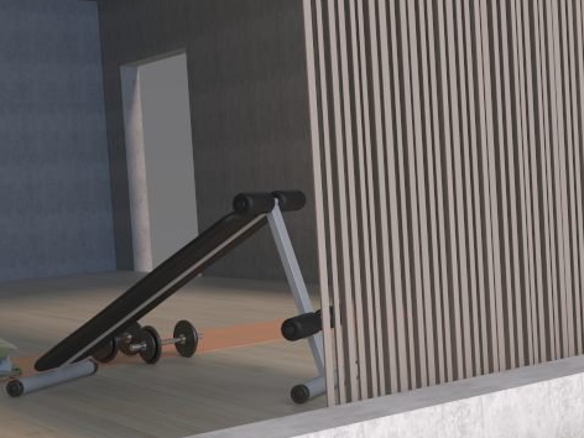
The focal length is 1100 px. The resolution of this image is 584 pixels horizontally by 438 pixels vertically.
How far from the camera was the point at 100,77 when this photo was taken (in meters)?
11.6

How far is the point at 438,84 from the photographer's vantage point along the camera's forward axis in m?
2.70

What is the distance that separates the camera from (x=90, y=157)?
11.5 m

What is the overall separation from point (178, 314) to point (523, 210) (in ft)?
14.4

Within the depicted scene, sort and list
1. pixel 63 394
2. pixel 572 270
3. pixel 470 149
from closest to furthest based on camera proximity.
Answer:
1. pixel 470 149
2. pixel 572 270
3. pixel 63 394

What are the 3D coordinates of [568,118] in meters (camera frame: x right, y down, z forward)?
(0.75, -0.27, 2.91)

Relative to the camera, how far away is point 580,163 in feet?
9.71

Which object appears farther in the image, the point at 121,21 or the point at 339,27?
the point at 121,21

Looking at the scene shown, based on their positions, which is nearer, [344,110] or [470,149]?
[344,110]

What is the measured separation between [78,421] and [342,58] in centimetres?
190

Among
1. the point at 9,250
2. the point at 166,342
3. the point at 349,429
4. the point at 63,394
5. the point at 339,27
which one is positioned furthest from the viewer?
the point at 9,250

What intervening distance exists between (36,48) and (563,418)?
9.46 meters

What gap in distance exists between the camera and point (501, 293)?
284cm

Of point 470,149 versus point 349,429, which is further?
point 470,149

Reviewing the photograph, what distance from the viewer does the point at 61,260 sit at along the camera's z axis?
11370mm

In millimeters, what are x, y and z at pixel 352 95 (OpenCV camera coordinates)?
(141, -288, 2578)

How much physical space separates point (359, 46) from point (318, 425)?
2.89ft

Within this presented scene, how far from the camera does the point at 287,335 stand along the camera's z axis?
388 cm

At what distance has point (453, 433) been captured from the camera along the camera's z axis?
2421mm

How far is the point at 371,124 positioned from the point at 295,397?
151 centimetres

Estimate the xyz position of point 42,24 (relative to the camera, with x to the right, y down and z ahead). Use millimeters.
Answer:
(-2458, -1935, 11294)

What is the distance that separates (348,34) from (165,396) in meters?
2.05

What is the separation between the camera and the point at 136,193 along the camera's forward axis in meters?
11.3
